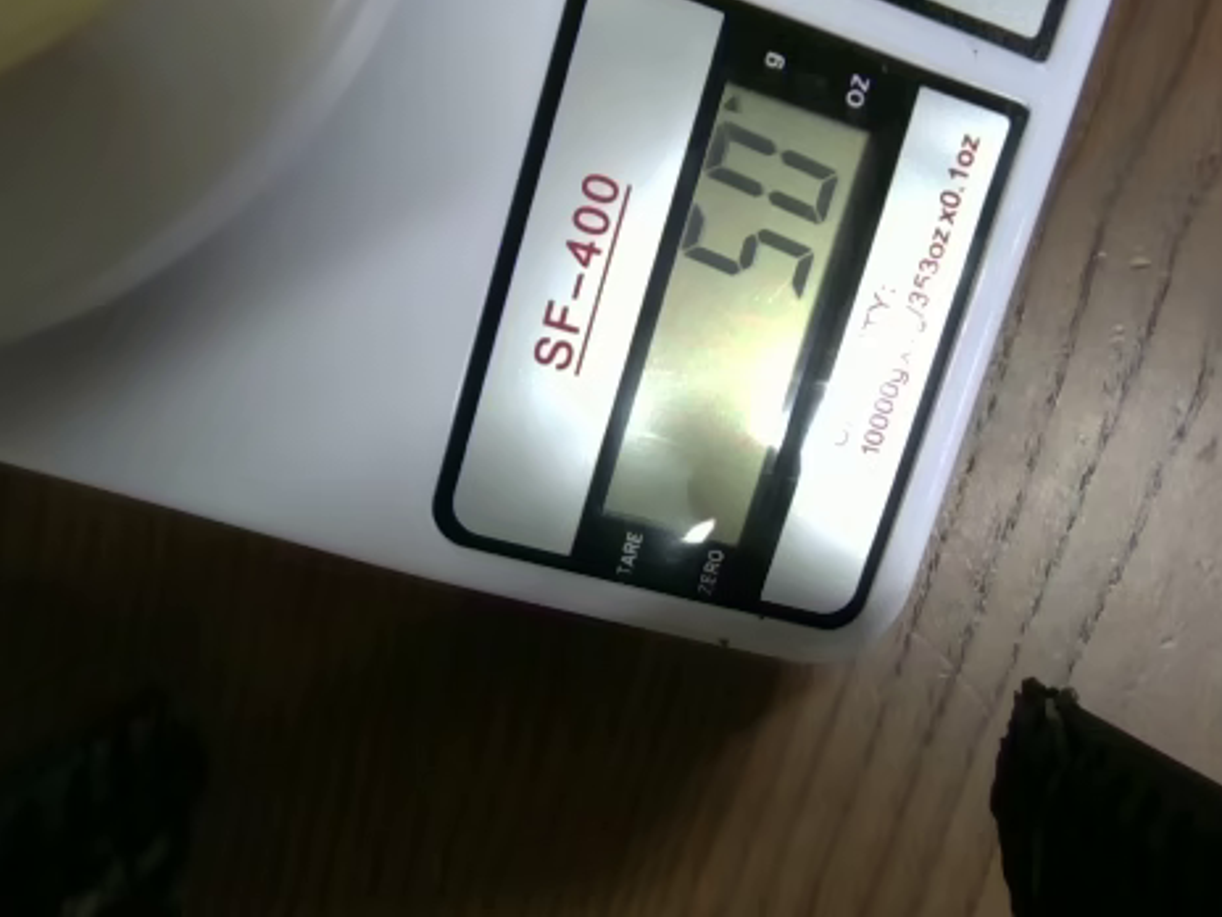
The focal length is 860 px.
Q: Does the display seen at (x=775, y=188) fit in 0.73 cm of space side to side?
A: no
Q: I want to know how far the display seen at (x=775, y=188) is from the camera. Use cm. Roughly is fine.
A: The depth is 10 cm.
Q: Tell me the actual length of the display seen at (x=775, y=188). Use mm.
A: Roughly 51 mm.
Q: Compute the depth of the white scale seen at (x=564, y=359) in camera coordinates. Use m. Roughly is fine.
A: Its depth is about 0.10 m.
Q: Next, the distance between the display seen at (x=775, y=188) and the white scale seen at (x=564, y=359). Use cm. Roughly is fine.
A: Roughly 3 cm in a straight line.
